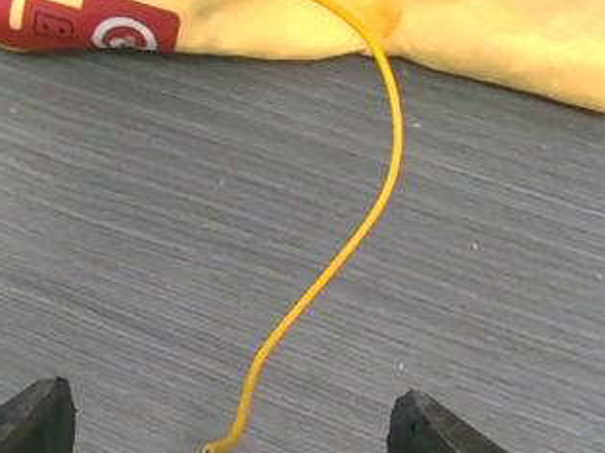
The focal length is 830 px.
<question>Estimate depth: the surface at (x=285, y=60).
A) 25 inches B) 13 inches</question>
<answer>B</answer>
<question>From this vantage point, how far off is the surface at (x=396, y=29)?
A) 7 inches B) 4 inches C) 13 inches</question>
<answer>C</answer>
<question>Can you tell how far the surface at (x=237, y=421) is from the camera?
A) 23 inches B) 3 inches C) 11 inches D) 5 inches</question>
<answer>C</answer>
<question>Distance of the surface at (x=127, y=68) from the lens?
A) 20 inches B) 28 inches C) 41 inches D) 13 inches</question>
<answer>D</answer>
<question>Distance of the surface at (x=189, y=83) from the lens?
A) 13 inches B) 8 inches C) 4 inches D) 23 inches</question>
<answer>A</answer>
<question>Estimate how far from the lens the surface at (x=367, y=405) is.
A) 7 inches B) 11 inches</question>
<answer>B</answer>
